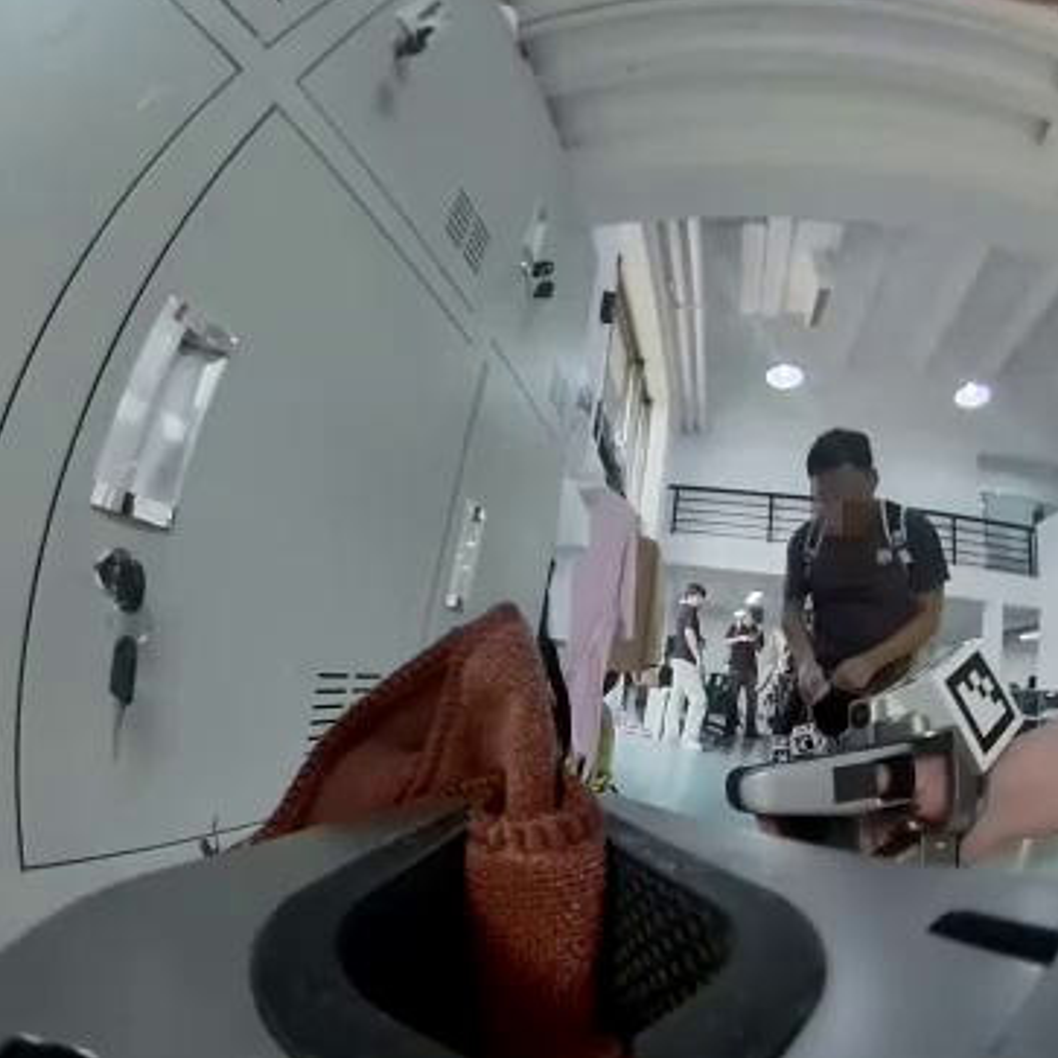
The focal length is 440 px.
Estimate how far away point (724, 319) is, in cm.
429.9
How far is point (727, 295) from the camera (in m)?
4.010
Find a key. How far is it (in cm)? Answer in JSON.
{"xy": [123, 660], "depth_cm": 14.5}
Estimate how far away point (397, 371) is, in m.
0.309
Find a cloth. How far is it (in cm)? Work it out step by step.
Location: (604, 587)
Edge pixels: (585, 762), (614, 495)
Apparent size = √((614 − 585)² + (762 − 495)²) = 269 px
True size ≈ 89.8 cm
Distance = focal length × true size / apparent size = 440 × 89.8 / 269 = 146.9 cm
